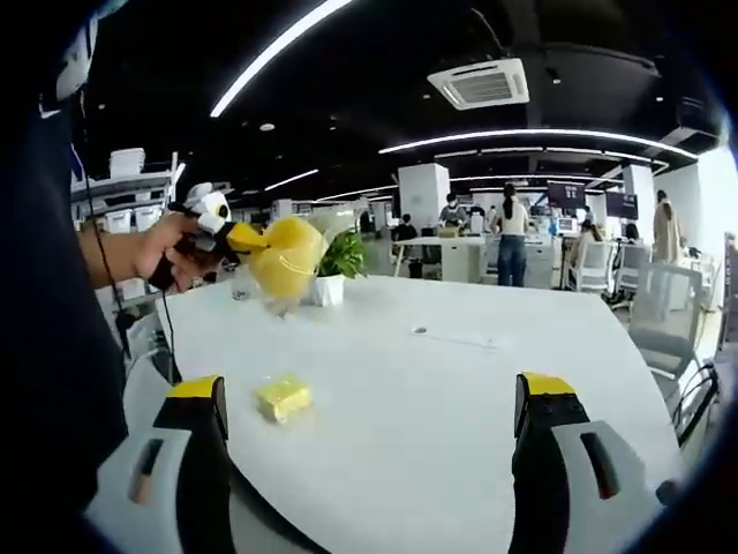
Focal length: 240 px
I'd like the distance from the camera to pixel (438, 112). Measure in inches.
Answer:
114.2
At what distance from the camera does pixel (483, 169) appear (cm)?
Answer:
513.4
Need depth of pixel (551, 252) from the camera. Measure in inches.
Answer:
94.7
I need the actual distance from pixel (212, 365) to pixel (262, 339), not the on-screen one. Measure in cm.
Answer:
19.6
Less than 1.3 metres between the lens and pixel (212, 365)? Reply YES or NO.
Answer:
YES
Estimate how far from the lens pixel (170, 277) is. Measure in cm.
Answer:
23.2
